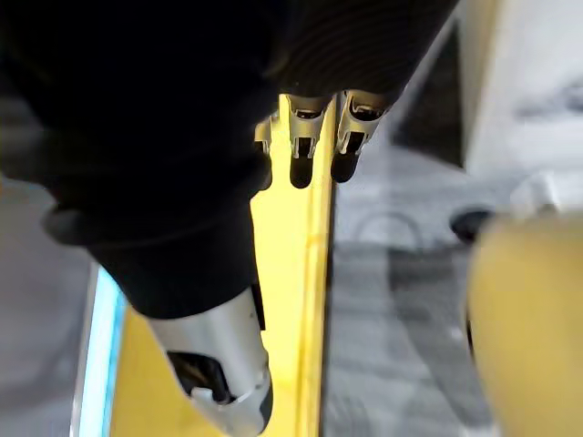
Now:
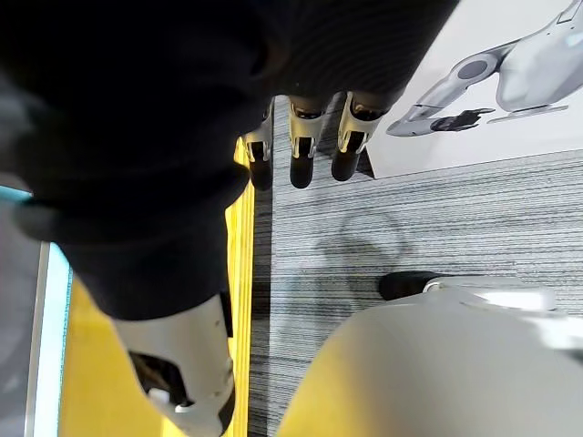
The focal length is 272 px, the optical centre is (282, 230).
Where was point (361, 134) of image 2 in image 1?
on the gripper
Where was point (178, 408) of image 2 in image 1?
on the gripper
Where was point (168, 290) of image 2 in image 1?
on the gripper
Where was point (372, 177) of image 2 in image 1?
[462, 169]
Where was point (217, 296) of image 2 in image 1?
on the gripper
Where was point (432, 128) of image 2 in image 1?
[566, 107]
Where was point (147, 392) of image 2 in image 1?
on the gripper
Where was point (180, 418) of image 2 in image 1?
on the gripper
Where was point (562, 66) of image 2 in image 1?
out of view
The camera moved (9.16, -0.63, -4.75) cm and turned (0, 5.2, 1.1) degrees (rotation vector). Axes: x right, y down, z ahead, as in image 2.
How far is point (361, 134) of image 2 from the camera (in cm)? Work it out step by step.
In image 1: it moves with the camera, so can't triangulate
Depth: about 13.6 cm
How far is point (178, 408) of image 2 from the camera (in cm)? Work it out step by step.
In image 1: it moves with the camera, so can't triangulate
Depth: about 7.5 cm
